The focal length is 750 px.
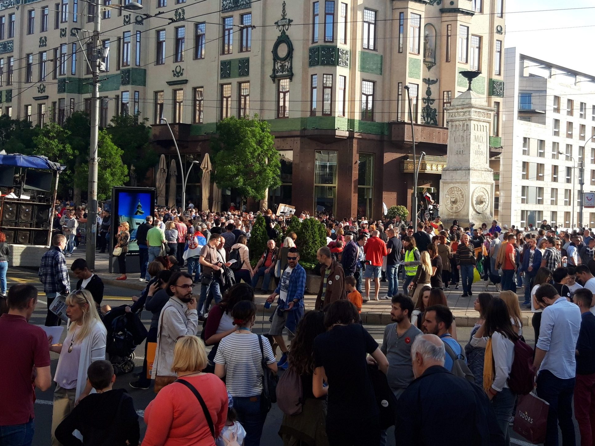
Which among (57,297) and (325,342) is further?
(57,297)

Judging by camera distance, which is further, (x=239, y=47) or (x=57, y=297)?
(x=239, y=47)

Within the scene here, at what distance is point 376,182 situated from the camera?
42.7 m

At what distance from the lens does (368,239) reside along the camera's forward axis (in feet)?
60.6

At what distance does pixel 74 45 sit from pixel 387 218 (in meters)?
28.0

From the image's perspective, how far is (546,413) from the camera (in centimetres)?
617

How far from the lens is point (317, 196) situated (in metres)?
41.9

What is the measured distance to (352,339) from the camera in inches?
217

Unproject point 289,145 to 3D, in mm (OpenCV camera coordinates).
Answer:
(-452, -4349, 41761)

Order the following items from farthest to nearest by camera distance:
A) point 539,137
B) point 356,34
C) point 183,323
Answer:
1. point 539,137
2. point 356,34
3. point 183,323

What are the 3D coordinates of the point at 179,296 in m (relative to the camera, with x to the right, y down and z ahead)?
(-1.16, 0.72, 7.37)

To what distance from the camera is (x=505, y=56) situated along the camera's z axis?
6404 centimetres

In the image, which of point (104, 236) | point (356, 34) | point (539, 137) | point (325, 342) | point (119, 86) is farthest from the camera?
point (539, 137)

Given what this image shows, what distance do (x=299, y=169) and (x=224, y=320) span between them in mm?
34302

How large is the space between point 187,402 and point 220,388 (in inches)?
12.2

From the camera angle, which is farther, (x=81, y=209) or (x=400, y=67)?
(x=400, y=67)

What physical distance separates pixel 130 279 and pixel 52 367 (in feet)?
35.6

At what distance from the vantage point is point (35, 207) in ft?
70.2

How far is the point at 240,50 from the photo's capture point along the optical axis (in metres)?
43.7

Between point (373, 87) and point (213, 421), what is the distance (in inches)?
1552

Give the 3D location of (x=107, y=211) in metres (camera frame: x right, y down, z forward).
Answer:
(-8.20, -0.51, 32.07)

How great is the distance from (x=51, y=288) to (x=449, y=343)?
684 centimetres

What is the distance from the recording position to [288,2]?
41.4m
